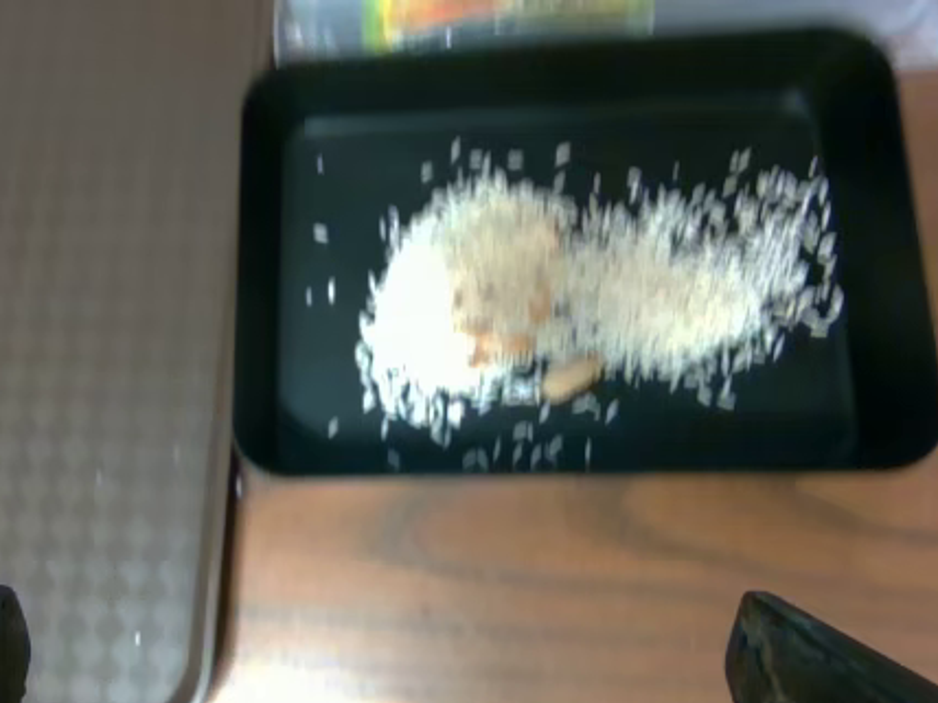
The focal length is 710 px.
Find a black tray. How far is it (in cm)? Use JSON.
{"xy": [665, 101], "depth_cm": 32.8}
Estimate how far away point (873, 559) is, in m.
0.290
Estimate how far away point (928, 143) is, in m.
0.315
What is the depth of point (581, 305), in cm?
31.5
